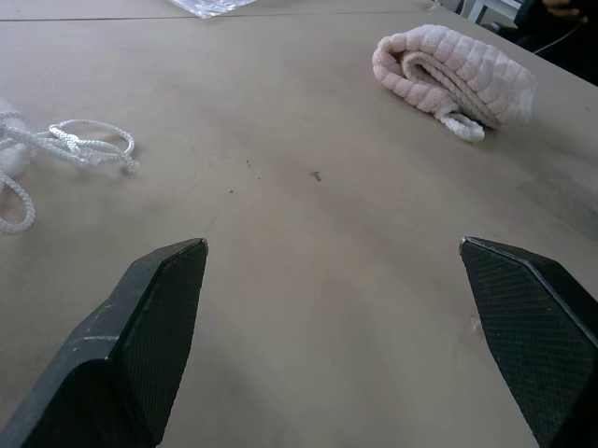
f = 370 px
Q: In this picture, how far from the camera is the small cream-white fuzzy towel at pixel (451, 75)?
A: 11.1 inches.
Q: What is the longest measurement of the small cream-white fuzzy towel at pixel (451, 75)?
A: 4.7 inches.
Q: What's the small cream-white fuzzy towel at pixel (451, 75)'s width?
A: 2.6 inches.
